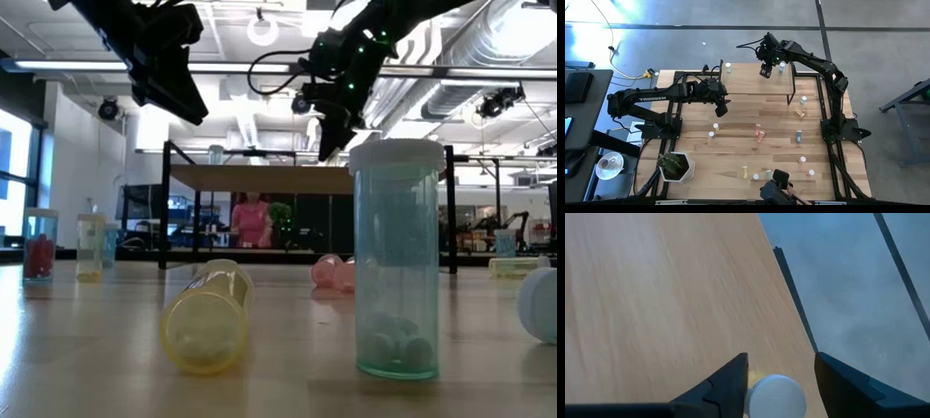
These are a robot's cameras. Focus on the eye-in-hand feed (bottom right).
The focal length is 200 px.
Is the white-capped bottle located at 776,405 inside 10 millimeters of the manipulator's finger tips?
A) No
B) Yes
A

